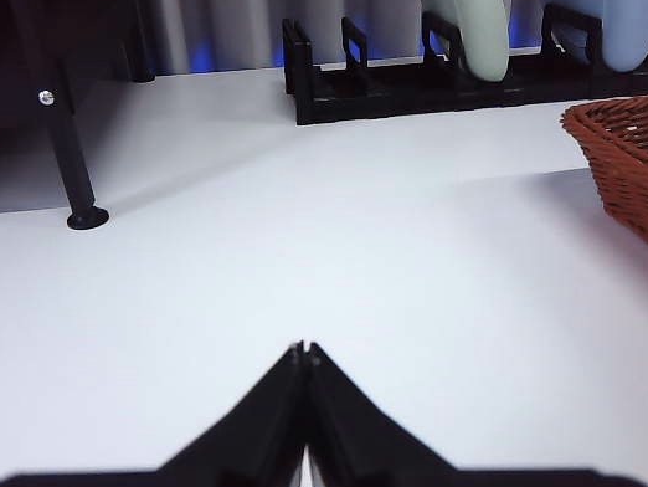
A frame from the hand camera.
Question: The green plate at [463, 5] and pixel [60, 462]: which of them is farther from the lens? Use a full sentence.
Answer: Of the green plate at [463, 5] and pixel [60, 462], the one with the larger depth is the green plate at [463, 5].

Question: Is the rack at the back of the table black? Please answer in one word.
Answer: Yes

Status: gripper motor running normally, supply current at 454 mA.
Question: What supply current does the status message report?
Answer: 454 mA

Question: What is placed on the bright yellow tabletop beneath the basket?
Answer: The tabletop is white, not yellow.

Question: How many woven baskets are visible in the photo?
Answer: One basket.

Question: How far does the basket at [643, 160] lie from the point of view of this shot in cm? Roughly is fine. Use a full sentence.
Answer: The basket at [643, 160] appears at a camera distance of 32 cm.

